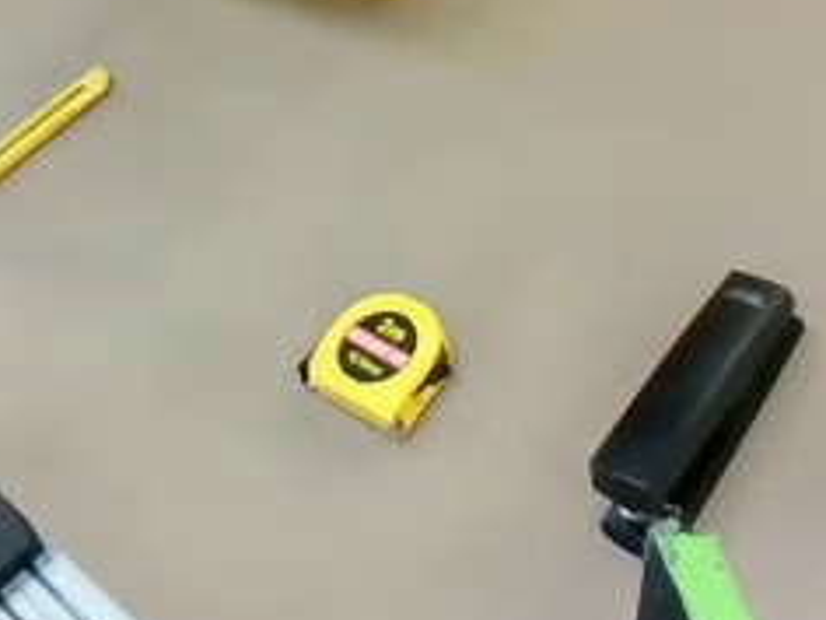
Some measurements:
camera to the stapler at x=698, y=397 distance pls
18.2 in
